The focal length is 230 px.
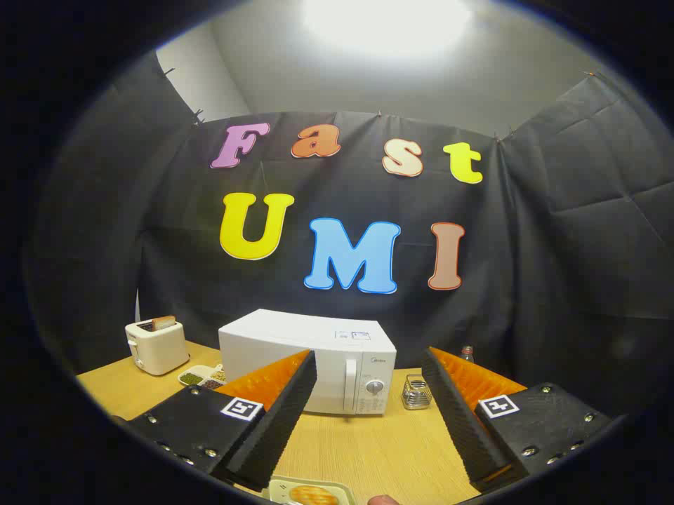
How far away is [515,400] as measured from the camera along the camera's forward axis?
0.169 ft

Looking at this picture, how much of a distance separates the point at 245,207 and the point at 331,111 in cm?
71.5

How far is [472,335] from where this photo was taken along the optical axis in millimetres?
732

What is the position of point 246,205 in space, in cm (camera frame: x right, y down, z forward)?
(-38.7, -22.4, 90.0)

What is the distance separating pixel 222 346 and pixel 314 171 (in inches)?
32.08

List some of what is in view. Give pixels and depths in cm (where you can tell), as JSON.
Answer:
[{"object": "food", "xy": [313, 495]}, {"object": "white microwave", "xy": [331, 372], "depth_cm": 42.0}, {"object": "cream toaster", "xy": [157, 345]}, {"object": "small divided dish", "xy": [201, 377], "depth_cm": 50.7}, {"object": "wooden table", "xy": [365, 449]}, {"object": "small wire holder", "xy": [415, 393]}]

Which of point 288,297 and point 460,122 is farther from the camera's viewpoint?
point 460,122

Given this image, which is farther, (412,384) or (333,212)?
(333,212)

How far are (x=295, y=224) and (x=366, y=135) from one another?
22.71 inches

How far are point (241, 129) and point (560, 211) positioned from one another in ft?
4.923

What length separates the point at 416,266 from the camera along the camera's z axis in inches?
32.67

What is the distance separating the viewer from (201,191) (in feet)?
2.960

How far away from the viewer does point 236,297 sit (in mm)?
838

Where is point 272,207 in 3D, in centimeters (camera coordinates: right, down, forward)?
(-26.9, -21.1, 89.9)

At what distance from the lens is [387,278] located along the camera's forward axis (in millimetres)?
835

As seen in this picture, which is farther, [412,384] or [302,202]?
[302,202]

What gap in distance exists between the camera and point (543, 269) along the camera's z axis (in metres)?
0.573

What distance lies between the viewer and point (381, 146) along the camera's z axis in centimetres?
92.4
